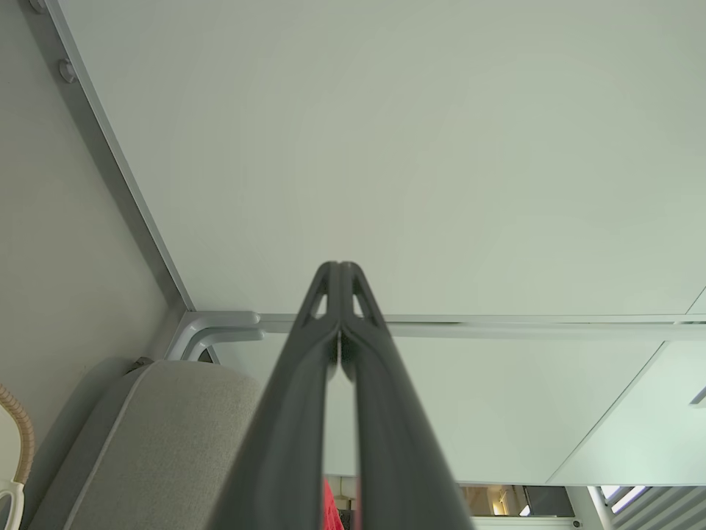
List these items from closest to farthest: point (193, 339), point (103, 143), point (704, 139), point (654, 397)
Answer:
point (704, 139), point (103, 143), point (193, 339), point (654, 397)

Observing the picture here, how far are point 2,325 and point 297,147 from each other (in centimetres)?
49.8

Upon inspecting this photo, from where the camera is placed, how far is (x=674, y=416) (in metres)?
1.039

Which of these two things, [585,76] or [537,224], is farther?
[537,224]

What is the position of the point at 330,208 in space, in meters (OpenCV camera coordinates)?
(-0.039, -0.104, 0.647)

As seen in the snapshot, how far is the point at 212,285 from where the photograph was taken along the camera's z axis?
78.9 centimetres

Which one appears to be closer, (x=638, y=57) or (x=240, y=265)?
(x=638, y=57)

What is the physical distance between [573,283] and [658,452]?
2.975 ft

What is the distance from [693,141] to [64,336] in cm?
104.1

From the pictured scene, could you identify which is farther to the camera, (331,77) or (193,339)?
(193,339)

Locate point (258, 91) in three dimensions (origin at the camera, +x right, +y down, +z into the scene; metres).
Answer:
(-0.139, -0.259, 0.514)

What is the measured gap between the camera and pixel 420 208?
64.2cm

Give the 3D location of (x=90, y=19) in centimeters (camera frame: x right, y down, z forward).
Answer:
(-36.5, -34.4, 44.9)

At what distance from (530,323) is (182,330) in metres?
0.799

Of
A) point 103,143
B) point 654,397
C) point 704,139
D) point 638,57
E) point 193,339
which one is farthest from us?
point 654,397

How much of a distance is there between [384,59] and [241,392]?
566mm

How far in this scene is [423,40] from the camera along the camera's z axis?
468 mm

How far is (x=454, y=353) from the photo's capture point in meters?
0.896

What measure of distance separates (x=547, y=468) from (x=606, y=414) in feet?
1.316

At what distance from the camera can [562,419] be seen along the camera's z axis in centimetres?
107.4

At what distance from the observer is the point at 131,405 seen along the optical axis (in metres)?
0.559

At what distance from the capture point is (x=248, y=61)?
0.487m

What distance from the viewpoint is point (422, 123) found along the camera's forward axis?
0.541m
